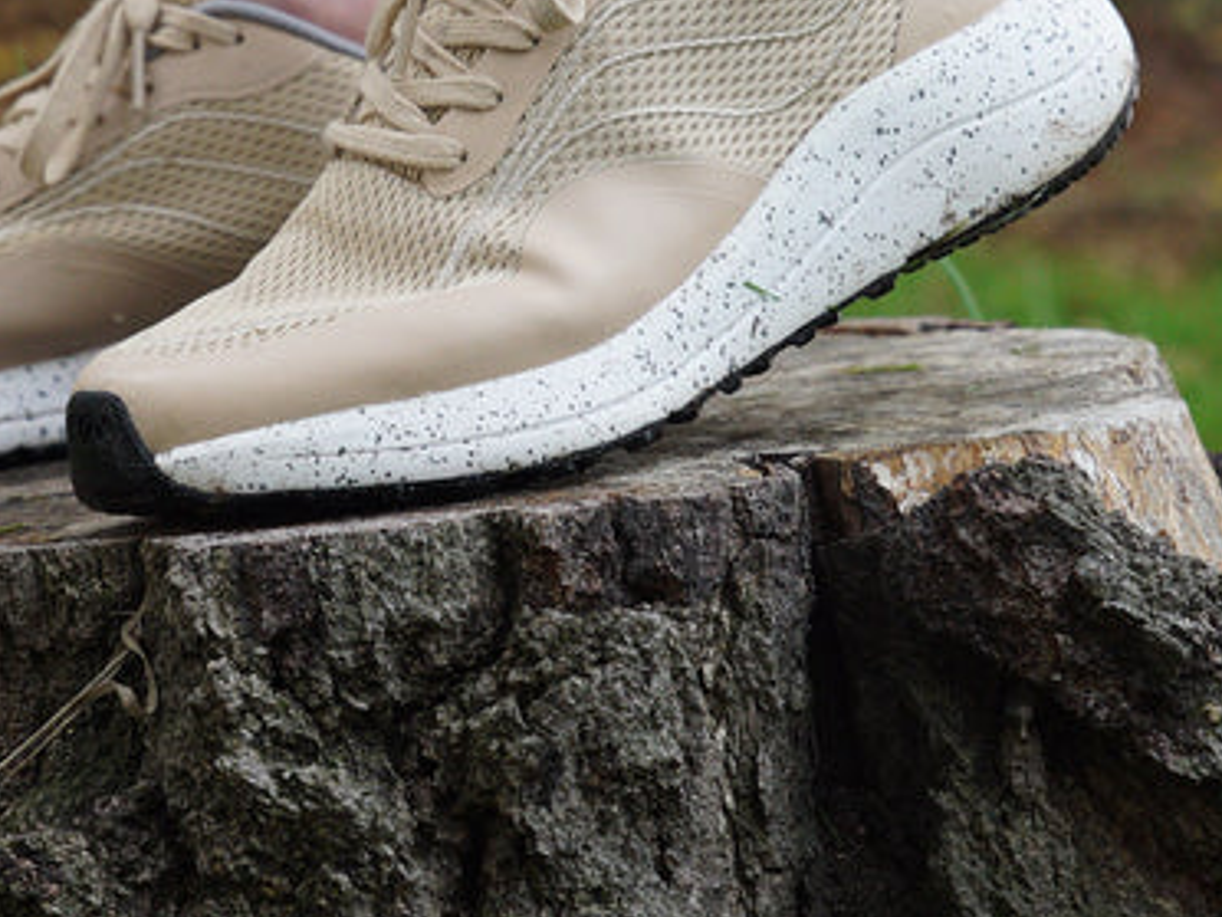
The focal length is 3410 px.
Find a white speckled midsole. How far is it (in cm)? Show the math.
Pixel: (763, 267)
Opposite edges: (198, 491), (1131, 44)
Apparent span = √((1131 − 198)² + (491 − 44)²) = 1035 px
True span ≈ 25.5 cm
Distance from the camera = focal length × true span / apparent span = 3410 × 25.5 / 1035 = 84.0 cm
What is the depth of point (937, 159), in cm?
85.0
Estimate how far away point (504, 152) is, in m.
0.829
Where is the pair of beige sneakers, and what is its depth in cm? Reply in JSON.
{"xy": [438, 182], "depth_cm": 83.0}
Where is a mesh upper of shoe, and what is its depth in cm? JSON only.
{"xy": [615, 80], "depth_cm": 83.4}
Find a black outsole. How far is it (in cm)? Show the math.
Pixel: (159, 497)
Opposite edges: (90, 507), (1125, 133)
Apparent span = √((1125 − 90)² + (507 − 133)²) = 1101 px
True span ≈ 24.9 cm
Distance from the camera = focal length × true span / apparent span = 3410 × 24.9 / 1101 = 77.1 cm
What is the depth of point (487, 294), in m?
0.803
